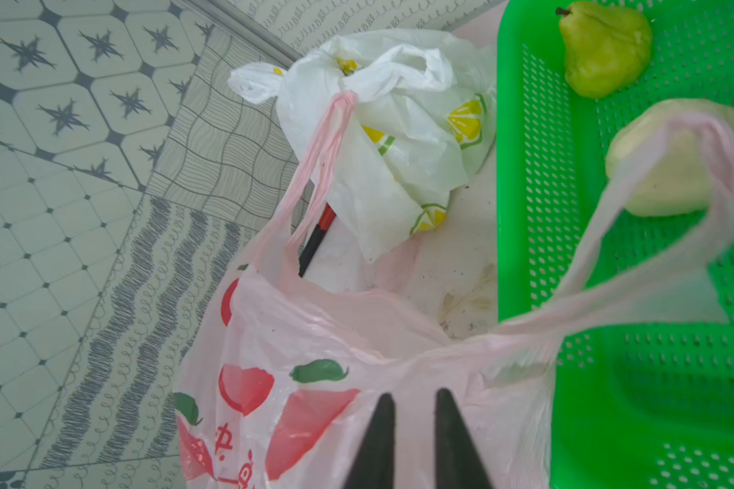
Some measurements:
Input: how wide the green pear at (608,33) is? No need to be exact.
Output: 67 millimeters
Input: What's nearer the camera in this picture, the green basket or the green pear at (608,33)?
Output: the green basket
